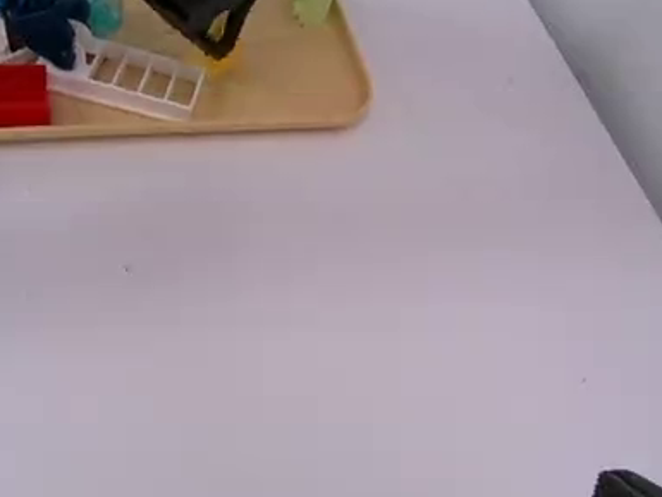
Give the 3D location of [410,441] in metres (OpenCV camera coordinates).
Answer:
(0.039, 0.095, 0.336)

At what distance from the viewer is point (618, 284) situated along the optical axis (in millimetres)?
428

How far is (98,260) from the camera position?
1.132 ft

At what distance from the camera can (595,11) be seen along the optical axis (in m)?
0.544

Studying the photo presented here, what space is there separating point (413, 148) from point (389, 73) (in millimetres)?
70

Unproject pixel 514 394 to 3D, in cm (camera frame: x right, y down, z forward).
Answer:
(9.7, 7.8, 36.6)

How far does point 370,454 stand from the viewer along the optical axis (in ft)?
1.072

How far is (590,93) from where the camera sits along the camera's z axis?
0.553 m

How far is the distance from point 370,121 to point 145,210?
165mm

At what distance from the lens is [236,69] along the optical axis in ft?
1.456

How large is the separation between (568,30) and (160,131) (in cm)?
35.8

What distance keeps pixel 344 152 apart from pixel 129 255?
154 millimetres

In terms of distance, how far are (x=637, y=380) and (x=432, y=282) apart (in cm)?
12.6

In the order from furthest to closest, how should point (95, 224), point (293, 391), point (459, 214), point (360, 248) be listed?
point (459, 214) → point (360, 248) → point (95, 224) → point (293, 391)

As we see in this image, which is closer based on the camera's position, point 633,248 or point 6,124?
point 6,124

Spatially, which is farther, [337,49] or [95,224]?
[337,49]

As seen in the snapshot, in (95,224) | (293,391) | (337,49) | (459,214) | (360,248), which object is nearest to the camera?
(293,391)

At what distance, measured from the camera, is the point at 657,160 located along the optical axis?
1.641 feet

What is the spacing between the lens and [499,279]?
1.334 feet

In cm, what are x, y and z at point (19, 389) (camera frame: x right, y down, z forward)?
(-14.4, 6.5, 29.9)

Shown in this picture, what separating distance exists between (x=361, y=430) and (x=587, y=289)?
17.6cm

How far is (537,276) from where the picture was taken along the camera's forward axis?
16.36 inches

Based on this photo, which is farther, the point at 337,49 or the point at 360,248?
the point at 337,49
